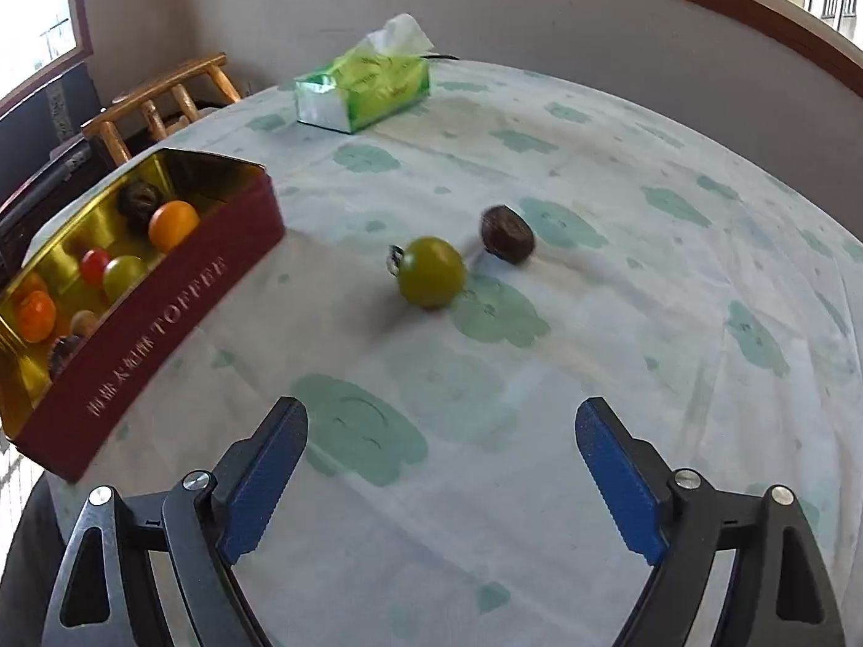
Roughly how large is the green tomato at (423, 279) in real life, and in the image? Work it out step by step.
Real size ≈ 3.6 cm
Endpoints: (406, 298), (454, 247)
Size in the image = √((454 - 406)² + (298 - 247)²) = 70 px
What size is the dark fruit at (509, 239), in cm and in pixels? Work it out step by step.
Real size ≈ 3.7 cm
Endpoints: (483, 213), (527, 257)
Size in the image = √((527 - 483)² + (257 - 213)²) = 62 px
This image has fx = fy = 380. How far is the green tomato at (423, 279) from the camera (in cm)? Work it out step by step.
Depth = focal length × real size / size in the image = 380 × 3.6 / 70 = 19.5 cm
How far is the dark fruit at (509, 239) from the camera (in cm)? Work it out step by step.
Depth = focal length × real size / size in the image = 380 × 3.7 / 62 = 22.7 cm
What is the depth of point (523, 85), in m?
0.472
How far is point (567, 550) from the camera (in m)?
0.122
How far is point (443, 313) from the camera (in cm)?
20.1
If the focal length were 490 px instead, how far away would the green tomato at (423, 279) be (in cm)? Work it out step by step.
Depth = focal length × real size / size in the image = 490 × 3.6 / 70 = 25.2 cm
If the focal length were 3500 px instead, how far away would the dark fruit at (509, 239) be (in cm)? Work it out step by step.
Depth = focal length × real size / size in the image = 3500 × 3.7 / 62 = 208.9 cm
